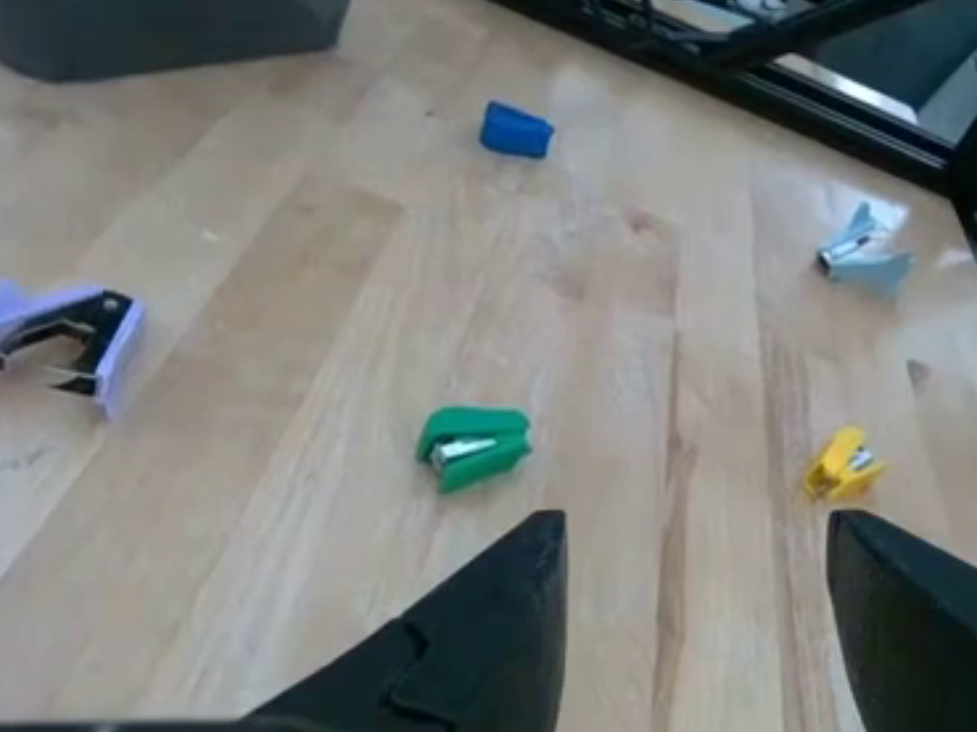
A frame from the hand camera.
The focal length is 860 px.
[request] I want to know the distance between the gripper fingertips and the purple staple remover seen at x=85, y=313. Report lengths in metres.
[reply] Around 0.252 metres to the purple staple remover seen at x=85, y=313.
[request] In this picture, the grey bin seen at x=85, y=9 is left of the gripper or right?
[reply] That's left.
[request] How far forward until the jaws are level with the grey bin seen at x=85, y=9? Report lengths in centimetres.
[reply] Around 28.1 centimetres to go.
